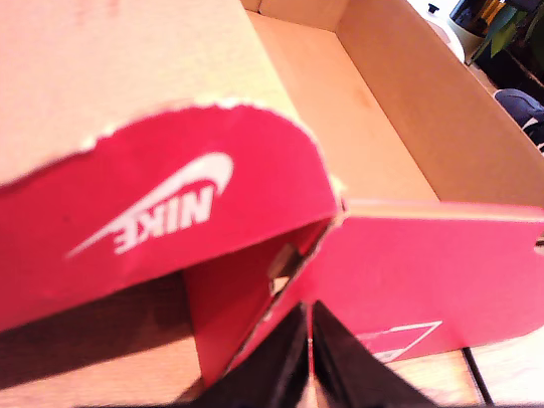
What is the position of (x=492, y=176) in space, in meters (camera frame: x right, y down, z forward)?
(0.151, -0.019, 0.307)

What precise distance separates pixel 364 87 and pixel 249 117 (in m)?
0.367

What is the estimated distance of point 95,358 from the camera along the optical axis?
0.583 feet

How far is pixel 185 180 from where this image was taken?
0.260ft

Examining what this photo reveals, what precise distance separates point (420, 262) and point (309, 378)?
0.052m

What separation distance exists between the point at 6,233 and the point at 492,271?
16.0 cm

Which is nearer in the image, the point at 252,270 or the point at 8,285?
the point at 8,285

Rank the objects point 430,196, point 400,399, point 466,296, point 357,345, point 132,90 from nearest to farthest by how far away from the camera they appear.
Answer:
point 400,399
point 357,345
point 132,90
point 466,296
point 430,196

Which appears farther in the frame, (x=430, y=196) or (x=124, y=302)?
(x=430, y=196)

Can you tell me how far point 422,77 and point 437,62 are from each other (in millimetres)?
17

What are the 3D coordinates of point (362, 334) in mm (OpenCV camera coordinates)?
(36, 52, 179)

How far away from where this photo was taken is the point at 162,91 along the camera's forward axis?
12.9cm

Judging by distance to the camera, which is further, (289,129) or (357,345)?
(357,345)

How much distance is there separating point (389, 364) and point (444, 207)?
0.443 feet

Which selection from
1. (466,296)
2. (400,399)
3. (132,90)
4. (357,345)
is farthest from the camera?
(466,296)

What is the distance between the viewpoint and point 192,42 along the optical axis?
5.57 inches

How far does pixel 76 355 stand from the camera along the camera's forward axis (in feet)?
0.576

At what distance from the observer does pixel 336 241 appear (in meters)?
0.115

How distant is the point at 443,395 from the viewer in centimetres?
23.7

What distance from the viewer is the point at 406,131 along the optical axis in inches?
14.98

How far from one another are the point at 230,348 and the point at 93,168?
0.107 meters

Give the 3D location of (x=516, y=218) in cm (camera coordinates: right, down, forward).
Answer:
(7.8, 0.5, 14.1)

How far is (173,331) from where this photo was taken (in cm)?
19.8
